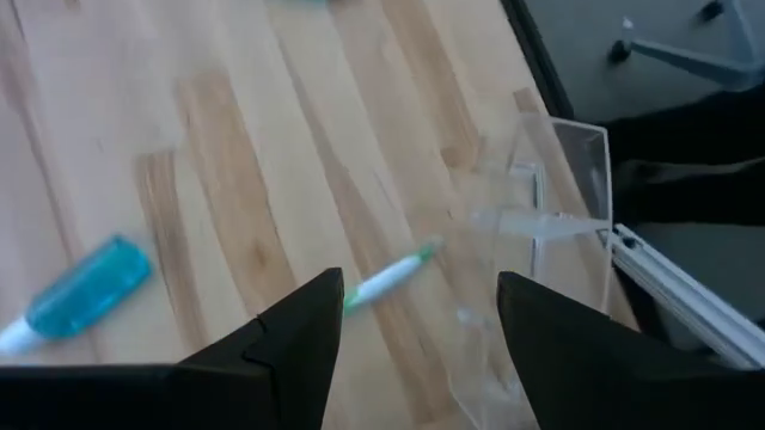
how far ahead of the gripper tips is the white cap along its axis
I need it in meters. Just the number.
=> 0.108
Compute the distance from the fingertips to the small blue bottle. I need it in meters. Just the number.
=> 0.249
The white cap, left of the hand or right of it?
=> left
